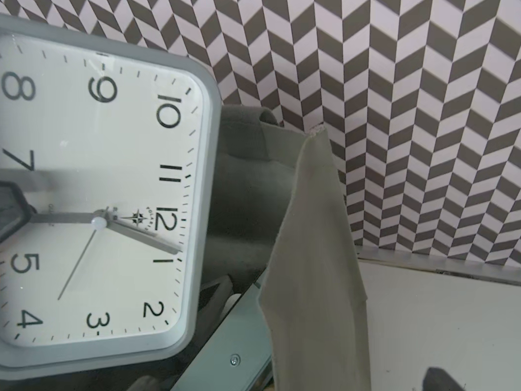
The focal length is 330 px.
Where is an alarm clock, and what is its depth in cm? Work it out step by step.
Pixel: (83, 117)
Edges: (69, 30), (110, 366)
Span in the image = √((110 - 69)² + (366 - 30)²) = 338 px
Real span ≈ 15.6 cm
Distance = focal length × real span / span in the image = 330 × 15.6 / 338 = 15.2 cm
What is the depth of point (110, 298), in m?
0.180
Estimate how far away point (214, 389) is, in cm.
21.9
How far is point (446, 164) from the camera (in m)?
0.375
